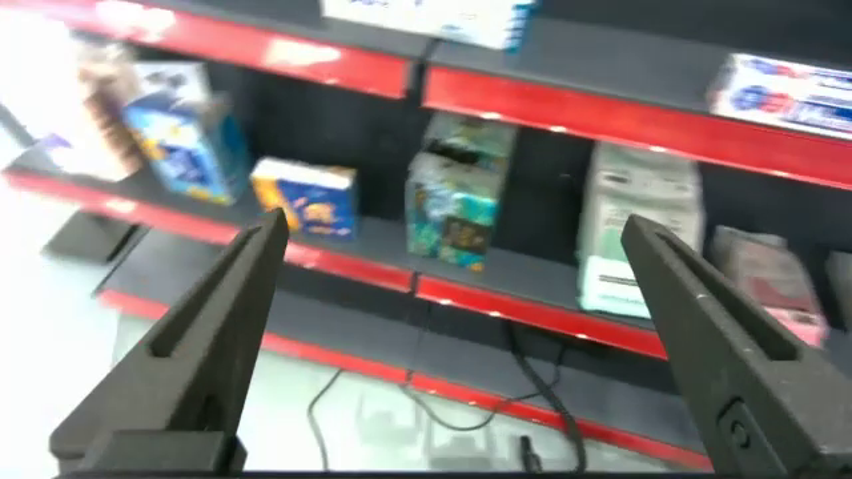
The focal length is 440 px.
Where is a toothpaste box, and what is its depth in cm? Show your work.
Pixel: (791, 95)
Edge pixels: (779, 125), (789, 62)
Size in pixels = √((789 − 779)² + (125 − 62)²) = 64 px
Real size ≈ 5.4 cm
Distance from the camera = focal length × real size ÷ size in pixels = 440 × 5.4 ÷ 64 = 37.1 cm
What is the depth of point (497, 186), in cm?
63.2
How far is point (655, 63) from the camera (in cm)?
46.2
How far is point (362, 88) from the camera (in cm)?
46.9
